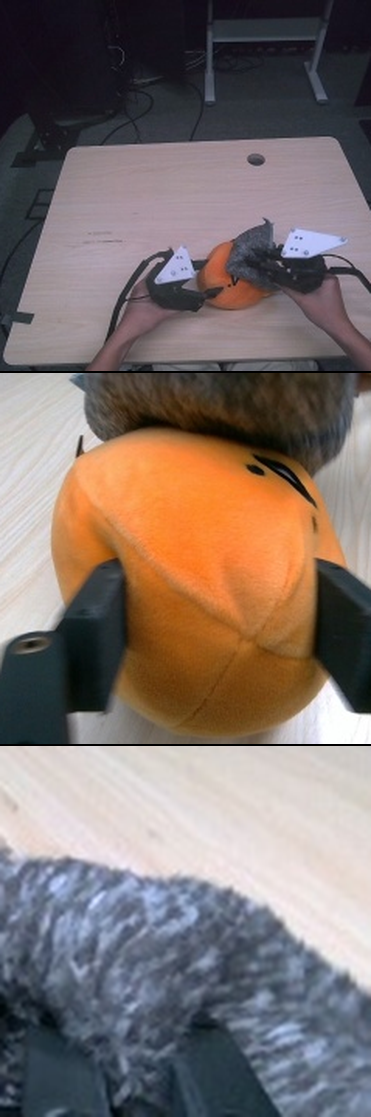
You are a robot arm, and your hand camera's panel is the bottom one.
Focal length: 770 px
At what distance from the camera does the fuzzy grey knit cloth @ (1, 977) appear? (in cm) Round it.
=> 9 centimetres
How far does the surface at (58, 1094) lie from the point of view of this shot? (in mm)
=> 78 millimetres
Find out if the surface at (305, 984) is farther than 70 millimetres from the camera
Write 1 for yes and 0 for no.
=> 1
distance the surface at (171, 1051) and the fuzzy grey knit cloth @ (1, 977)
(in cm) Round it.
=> 2 centimetres
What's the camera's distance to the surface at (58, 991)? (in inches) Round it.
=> 4 inches
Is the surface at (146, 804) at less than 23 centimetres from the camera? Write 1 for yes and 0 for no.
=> 0
